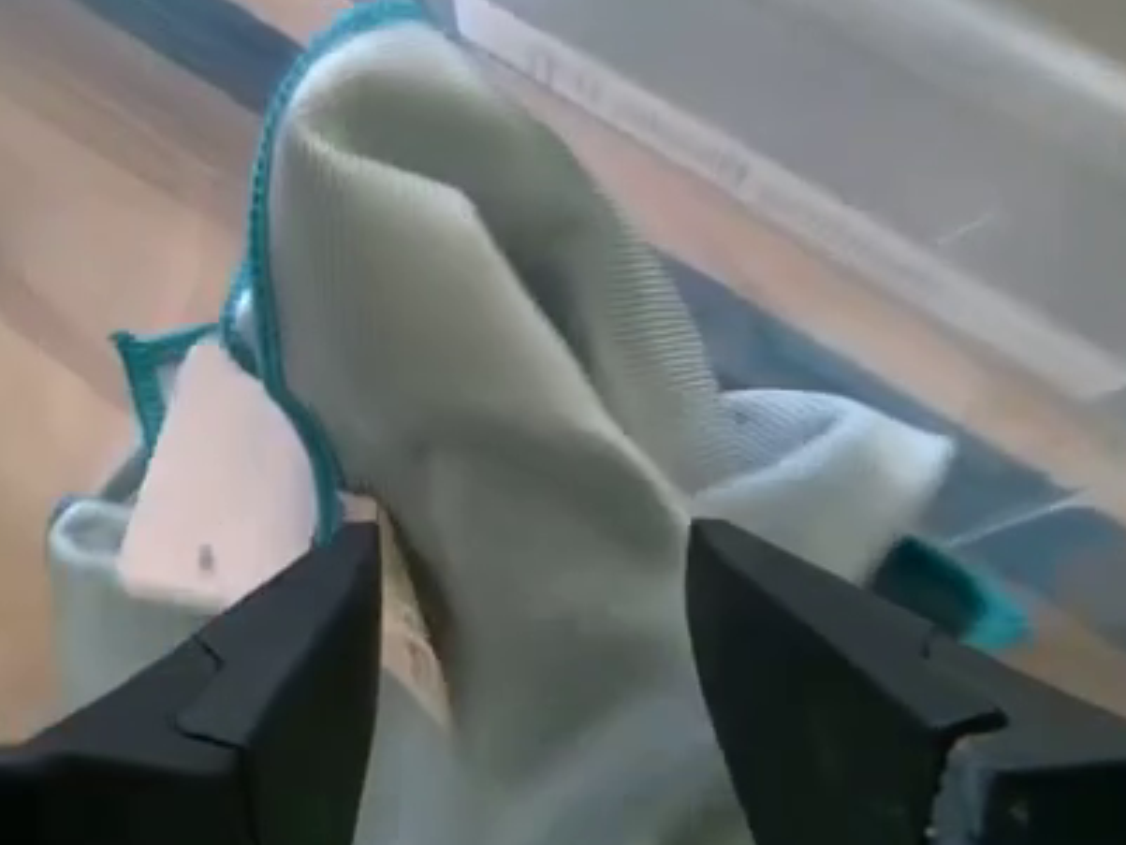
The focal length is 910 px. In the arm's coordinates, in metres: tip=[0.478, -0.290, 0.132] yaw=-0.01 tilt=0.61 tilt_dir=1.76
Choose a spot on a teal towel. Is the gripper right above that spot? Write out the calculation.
Teal towel: at (487, 430)
Where the gripper would land: (554, 563)
Error right in the picture ≈ -0.008 m
Error up in the picture ≈ 0.018 m
Picture right, in the arm's axes = (cos(yaw), sin(yaw)) = (cos(-0.01), sin(-0.01)) = (1.000, -0.010)
Picture up, in the arm's axes = (-sin(yaw), cos(yaw)) = (0.010, 1.000)
Move = error right * picture right + error up * picture up = -0.008 * (1.000, -0.010) + 0.018 * (0.010, 1.000) = (-0.008, 0.018) m
New position = tip + move = (0.478, -0.290) + (-0.008, 0.018) = (0.470, -0.272) m
Distance to move = sqrt((-0.008)^2 + 0.018^2) = 0.01970 m
Lined up (within 0.02 m)? 0.01970 < 0.02, so yes
